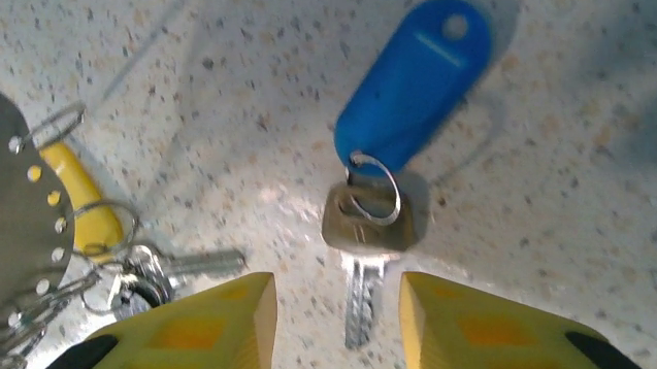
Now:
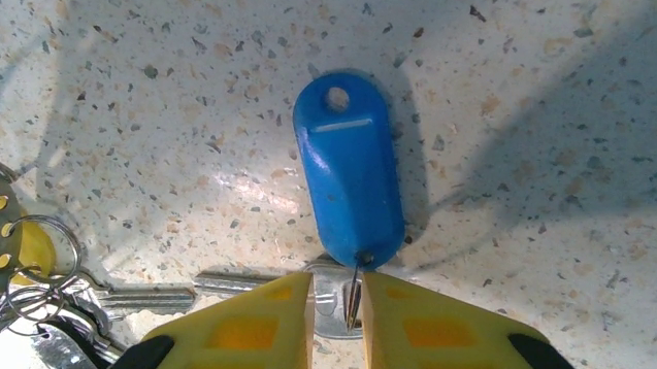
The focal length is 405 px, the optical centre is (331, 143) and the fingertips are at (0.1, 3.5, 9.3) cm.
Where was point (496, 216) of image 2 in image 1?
[526, 173]
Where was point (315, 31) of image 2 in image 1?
[344, 12]
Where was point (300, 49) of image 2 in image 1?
[333, 28]
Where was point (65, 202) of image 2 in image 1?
[138, 187]
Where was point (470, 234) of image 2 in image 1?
[502, 192]
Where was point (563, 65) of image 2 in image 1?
[576, 17]
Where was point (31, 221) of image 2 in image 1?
[106, 206]
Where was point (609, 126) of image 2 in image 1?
[630, 71]
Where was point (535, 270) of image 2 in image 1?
[573, 227]
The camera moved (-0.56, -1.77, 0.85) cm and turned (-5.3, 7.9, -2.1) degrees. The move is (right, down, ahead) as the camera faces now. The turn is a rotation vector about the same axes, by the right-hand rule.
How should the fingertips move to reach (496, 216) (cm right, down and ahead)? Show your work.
Same point in image 1: (526, 173)
Lens distortion: small
Corrected for the turn = (526, 173) rotated by (5.3, -7.9, 2.1) degrees = (460, 141)
Shift in y = 141 - 216 = -75 px
Pixels from centre = 141 - 143 = -2 px
Depth = (focal length * move down - pixels from centre * move ahead) / shift = (405 * (-1.77) - (-2) * 0.85) / (-75) = (-716.85 - (-1.7)) / (-75) = -715.15 / (-75) = 9.5 cm
Right of the camera = (x - centre x) * depth / focal length = (496 - 331) * 9.5 / 405 = 3.9 cm
Down from the camera = (y - centre y) * depth / focal length = (216 - 143) * 9.5 / 405 = 1.7 cm
From the fingertips = (right, down, depth) - fingertips = (3.9, 1.7, 9.5) - (0.1, 3.5, 9.3) = (3.8, -1.8, 0.2) cm
Between the fingers? maybe
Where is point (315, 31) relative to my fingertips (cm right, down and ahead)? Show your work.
Same point in image 1: (344, 12)
Lens distortion: small
Corrected for the turn = (344, 12) rotated by (5.3, -7.9, 2.1) degrees = (293, -32)
Shift in y = -32 - 31 = -63 px
Pixels from centre = -32 - 143 = -175 px
Depth = (focal length * move down - pixels from centre * move ahead) / shift = (405 * (-1.77) - (-175) * 0.85) / (-63) = (-716.85 - (-148.75)) / (-63) = -568.1 / (-63) = 9.0 cm
Right of the camera = (x - centre x) * depth / focal length = (315 - 331) * 9.0 / 405 = -0.4 cm
Down from the camera = (y - centre y) * depth / focal length = (31 - 143) * 9.0 / 405 = -2.5 cm
From the fingertips = (right, down, depth) - fingertips = (-0.4, -2.5, 9.0) - (0.1, 3.5, 9.3) = (-0.5, -6.0, -0.3) cm
Between the fingers? no
